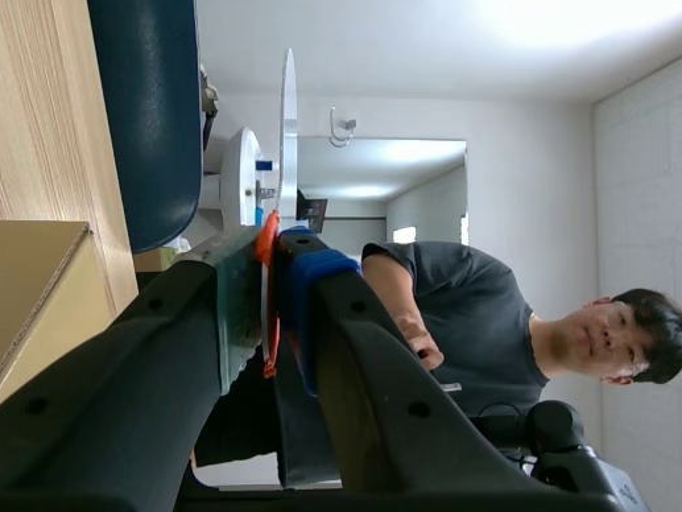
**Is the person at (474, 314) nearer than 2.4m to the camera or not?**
Yes.

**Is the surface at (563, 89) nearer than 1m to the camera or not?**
No.

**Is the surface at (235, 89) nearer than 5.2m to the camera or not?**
Yes.

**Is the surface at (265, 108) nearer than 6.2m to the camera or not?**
Yes.

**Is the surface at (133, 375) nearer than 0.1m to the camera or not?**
Yes.

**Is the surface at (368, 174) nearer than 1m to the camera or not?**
No.

